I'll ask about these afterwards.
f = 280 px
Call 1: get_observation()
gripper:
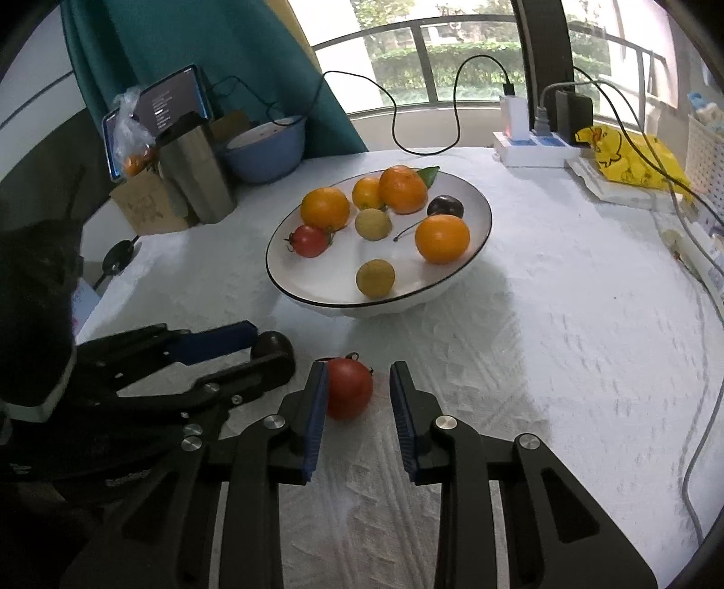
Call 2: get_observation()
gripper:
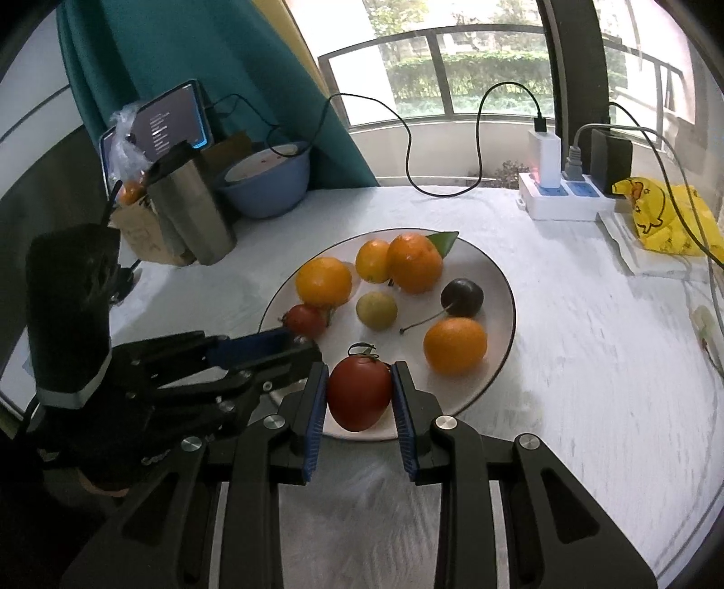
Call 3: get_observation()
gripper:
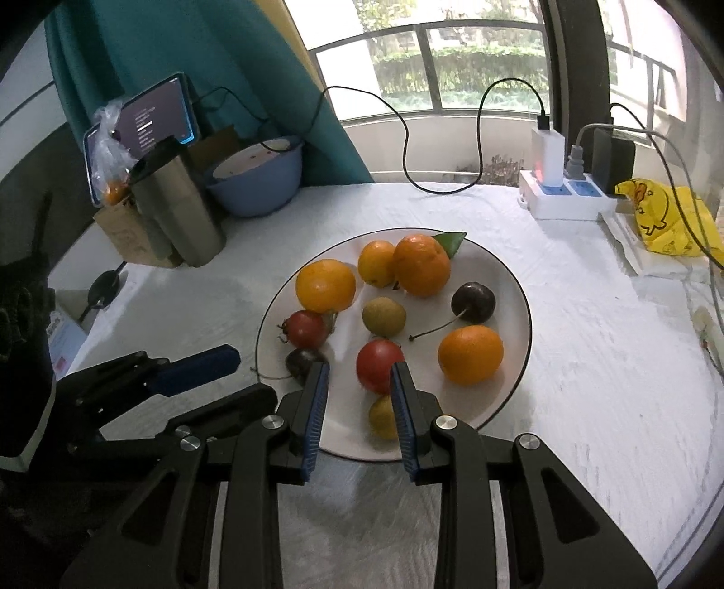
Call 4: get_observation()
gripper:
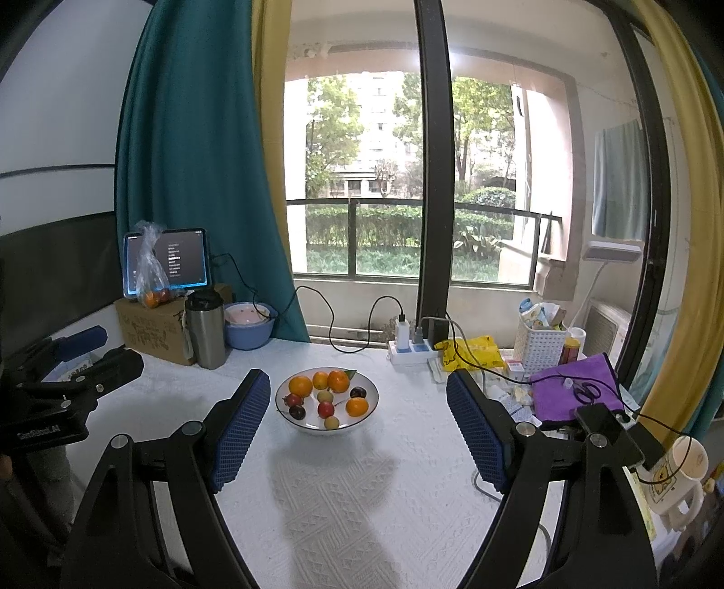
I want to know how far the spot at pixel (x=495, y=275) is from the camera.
203.5 centimeters

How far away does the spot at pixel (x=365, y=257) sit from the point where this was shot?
218.1 centimeters

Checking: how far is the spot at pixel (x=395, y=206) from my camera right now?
200.9 centimeters

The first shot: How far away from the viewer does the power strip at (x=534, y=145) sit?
24.3 centimeters

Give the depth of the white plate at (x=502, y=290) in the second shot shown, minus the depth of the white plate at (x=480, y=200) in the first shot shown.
-2.8 centimeters

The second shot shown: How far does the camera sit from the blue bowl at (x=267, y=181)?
33.3 centimeters

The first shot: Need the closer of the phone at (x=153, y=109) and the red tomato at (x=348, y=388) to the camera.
the red tomato

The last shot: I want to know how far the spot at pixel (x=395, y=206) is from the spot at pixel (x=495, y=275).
96.3 centimeters

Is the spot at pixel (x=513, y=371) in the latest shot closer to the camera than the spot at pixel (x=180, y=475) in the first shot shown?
no

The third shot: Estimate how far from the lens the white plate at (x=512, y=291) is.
15.8 centimeters

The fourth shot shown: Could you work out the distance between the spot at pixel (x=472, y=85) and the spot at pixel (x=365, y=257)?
161.7 centimeters

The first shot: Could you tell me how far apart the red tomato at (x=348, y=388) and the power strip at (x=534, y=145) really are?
32.7 centimeters

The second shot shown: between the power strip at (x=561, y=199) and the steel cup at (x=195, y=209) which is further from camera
the steel cup

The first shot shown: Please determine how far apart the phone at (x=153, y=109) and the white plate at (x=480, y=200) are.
61.0 centimeters

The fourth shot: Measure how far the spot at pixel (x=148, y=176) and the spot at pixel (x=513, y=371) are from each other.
106.2 centimeters

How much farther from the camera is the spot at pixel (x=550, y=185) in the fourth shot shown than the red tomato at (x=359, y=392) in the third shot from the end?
150.2 centimeters

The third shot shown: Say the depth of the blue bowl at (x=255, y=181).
31.6 centimeters

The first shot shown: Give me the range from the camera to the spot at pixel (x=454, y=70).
125.3 centimeters

